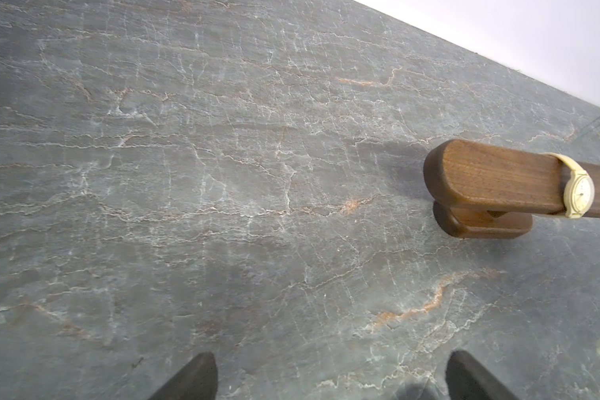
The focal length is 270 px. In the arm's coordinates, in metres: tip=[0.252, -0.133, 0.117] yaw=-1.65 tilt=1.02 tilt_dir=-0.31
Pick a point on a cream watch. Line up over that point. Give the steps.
Cream watch: pixel (578, 189)
Where the gripper would land: (273, 372)
Gap right in the picture ≈ 0.237 m
Gap up in the picture ≈ 0.131 m
Picture right, in the arm's axes = (cos(yaw), sin(yaw)) = (cos(-1.65), sin(-1.65)) = (-0.079, -0.997)
Picture up, in the arm's axes = (-sin(yaw), cos(yaw)) = (0.997, -0.079)
Move = gap right * picture right + gap up * picture up = 0.237 * (-0.079, -0.997) + 0.131 * (0.997, -0.079) = (0.112, -0.247) m
Goal = tip + move = (0.252, -0.133) + (0.112, -0.247) = (0.364, -0.380) m
Distance to move = sqrt(0.112^2 + (-0.247)^2) = 0.271 m
Already lined up (within 0.02 m)? 0.271 >= 0.02, so no
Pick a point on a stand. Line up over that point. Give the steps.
Stand: pixel (494, 176)
Where the gripper would land: (273, 372)
Gap right in the picture ≈ 0.147 m
Gap up in the picture ≈ 0.128 m
Picture right, in the arm's axes = (cos(yaw), sin(yaw)) = (cos(-1.65), sin(-1.65)) = (-0.079, -0.997)
Picture up, in the arm's axes = (-sin(yaw), cos(yaw)) = (0.997, -0.079)
Move = gap right * picture right + gap up * picture up = 0.147 * (-0.079, -0.997) + 0.128 * (0.997, -0.079) = (0.116, -0.157) m
Goal = tip + move = (0.252, -0.133) + (0.116, -0.157) = (0.368, -0.290) m
Distance to move = sqrt(0.116^2 + (-0.157)^2) = 0.195 m
Already lined up (within 0.02 m)? 0.195 >= 0.02, so no
